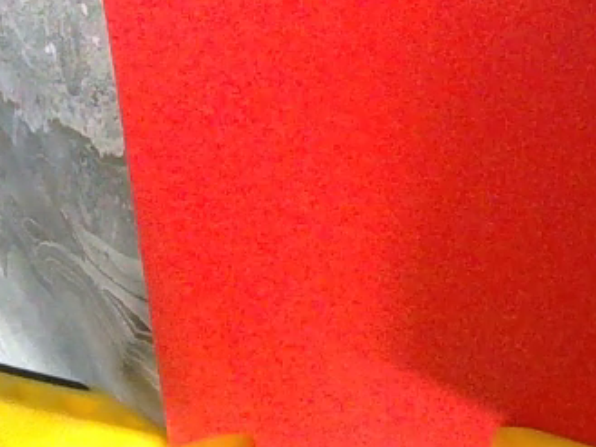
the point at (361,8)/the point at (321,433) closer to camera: the point at (361,8)
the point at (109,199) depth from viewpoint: 164 millimetres
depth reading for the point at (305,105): 99 millimetres
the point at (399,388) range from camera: 101 millimetres
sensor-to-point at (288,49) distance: 99 millimetres
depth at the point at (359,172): 95 millimetres
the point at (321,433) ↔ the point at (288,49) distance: 63 millimetres
